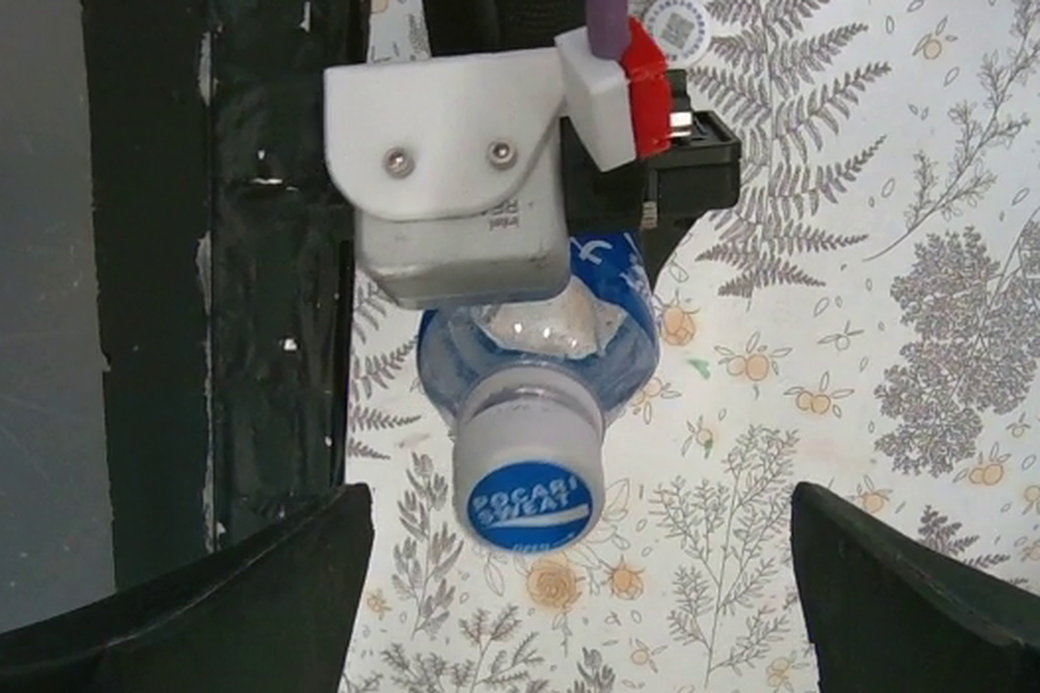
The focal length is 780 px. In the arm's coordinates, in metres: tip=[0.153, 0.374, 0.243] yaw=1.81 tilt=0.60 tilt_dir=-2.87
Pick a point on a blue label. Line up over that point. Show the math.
Blue label: pixel (531, 506)
Spot straight below the gripper: (579, 501)
Offset right in the image ≈ -0.009 m
Offset up in the image ≈ -0.001 m
Image right, in the arm's axes = (cos(yaw), sin(yaw)) = (cos(1.81), sin(1.81)) = (-0.237, 0.972)
Image up, in the arm's axes = (-sin(yaw), cos(yaw)) = (-0.972, -0.237)
Move = offset right × image right + offset up × image up = -0.009 × (-0.237, 0.972) + (-0.001) × (-0.972, -0.237) = (0.003, -0.009) m
New position = tip + move = (0.153, 0.374) + (0.003, -0.009) = (0.156, 0.365) m
Length of the move = √(0.003² + (-0.009)²) = 0.009 m
Already lined up (within 0.02 m)? 0.009 < 0.02, so yes
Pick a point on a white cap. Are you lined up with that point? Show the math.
White cap: pixel (531, 423)
Spot straight below the gripper: (579, 501)
Offset right in the image ≈ -0.010 m
Offset up in the image ≈ 0.015 m
Image right, in the arm's axes = (cos(yaw), sin(yaw)) = (cos(1.81), sin(1.81)) = (-0.237, 0.972)
Image up, in the arm's axes = (-sin(yaw), cos(yaw)) = (-0.972, -0.237)
Move = offset right × image right + offset up × image up = -0.010 × (-0.237, 0.972) + 0.015 × (-0.972, -0.237) = (-0.012, -0.013) m
New position = tip + move = (0.153, 0.374) + (-0.012, -0.013) = (0.141, 0.361) m
Length of the move = √((-0.012)² + (-0.013)²) = 0.018 m
Lined up (within 0.02 m)? 0.018 < 0.02, so yes
